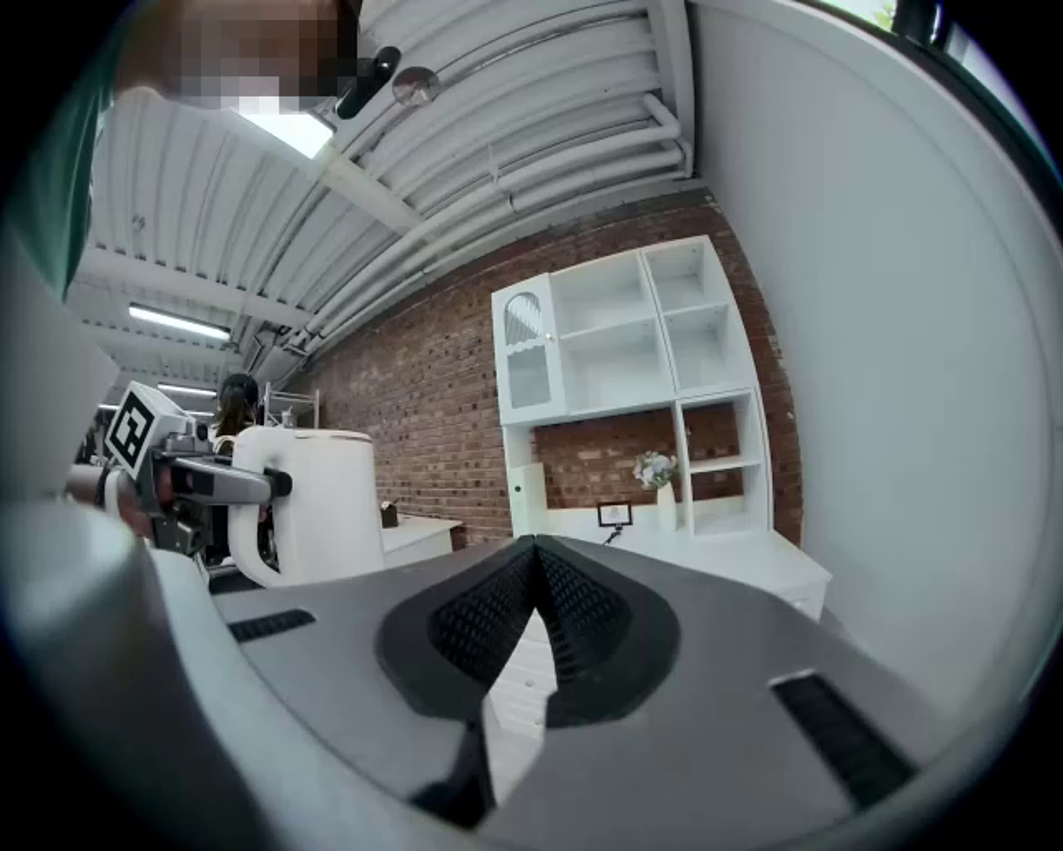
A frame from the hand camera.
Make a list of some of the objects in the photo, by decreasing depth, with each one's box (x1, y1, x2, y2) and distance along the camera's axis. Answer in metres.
- white desk: [382, 515, 463, 568], 1.210 m
- small black picture frame: [596, 502, 633, 529], 1.079 m
- white flower vase: [656, 480, 678, 534], 0.897 m
- white cabinet hutch: [493, 236, 772, 537], 0.850 m

